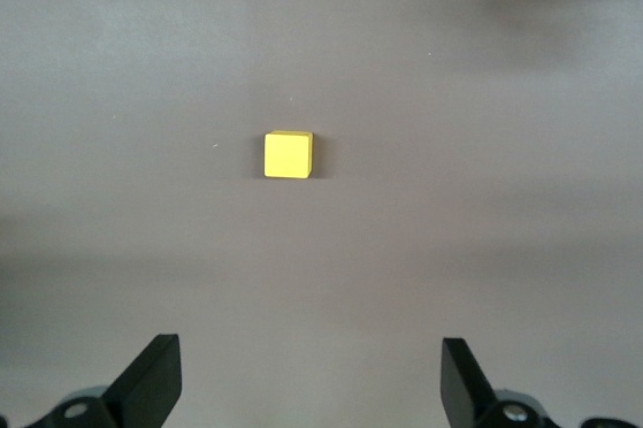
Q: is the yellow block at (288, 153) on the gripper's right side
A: no
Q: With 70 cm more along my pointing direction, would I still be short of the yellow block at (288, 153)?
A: no
